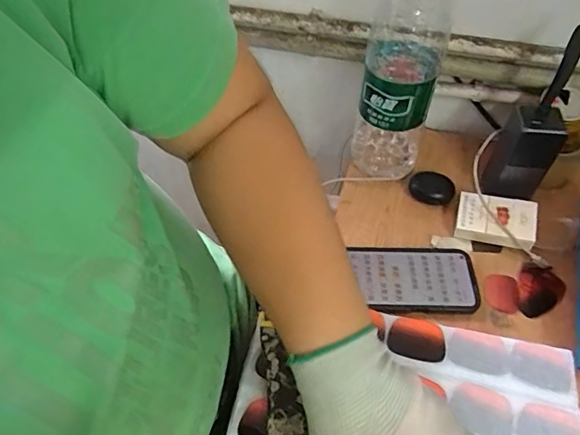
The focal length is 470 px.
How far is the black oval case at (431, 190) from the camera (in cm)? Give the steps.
Endpoints: (407, 188), (455, 188)
True span ≈ 6.3 cm
Span in the image = 455 - 407 = 48 px
Depth = focal length * true span / span in the image = 470 * 6.3 / 48 = 61.7 cm
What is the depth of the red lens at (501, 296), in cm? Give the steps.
Endpoints: (500, 274), (500, 312)
True span ≈ 4.4 cm
Span in the image = 312 - 274 = 38 px
Depth = focal length * true span / span in the image = 470 * 4.4 / 38 = 54.4 cm
